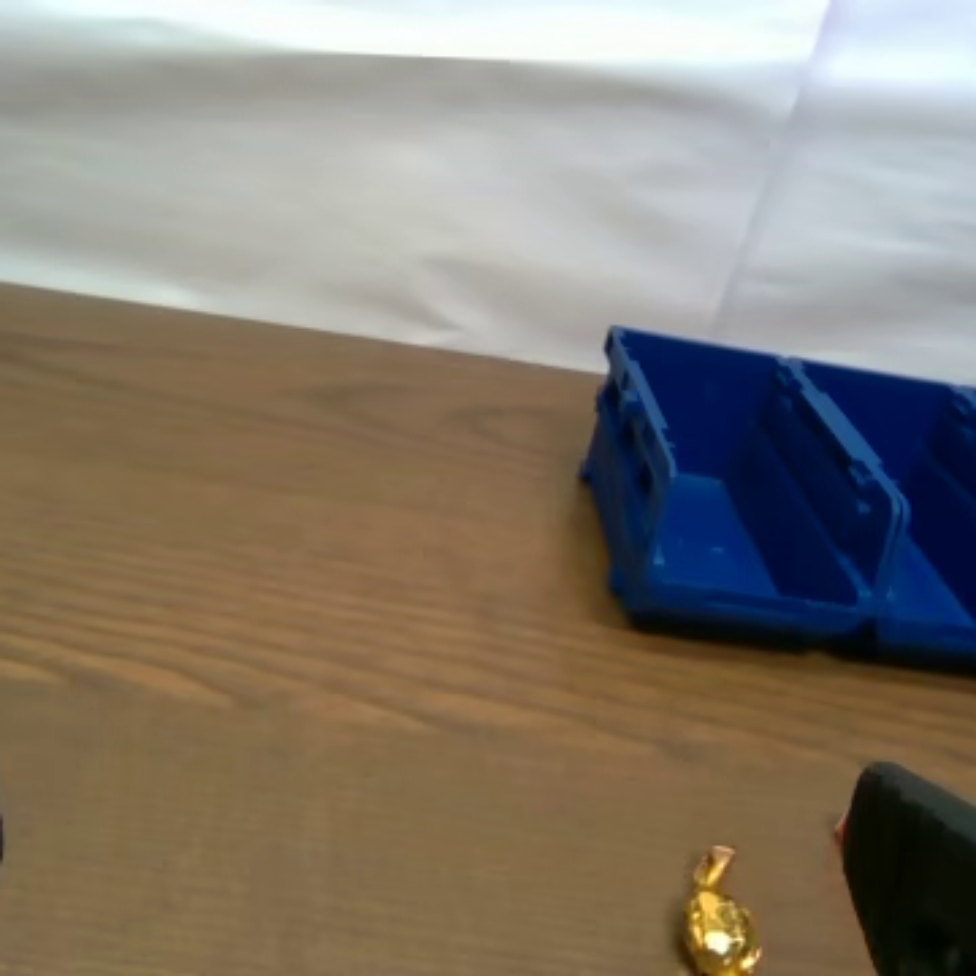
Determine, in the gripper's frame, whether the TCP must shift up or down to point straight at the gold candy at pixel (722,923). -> down
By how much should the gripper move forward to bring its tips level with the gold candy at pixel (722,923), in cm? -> ~11.1 cm
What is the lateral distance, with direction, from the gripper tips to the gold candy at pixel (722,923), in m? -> right 0.088 m
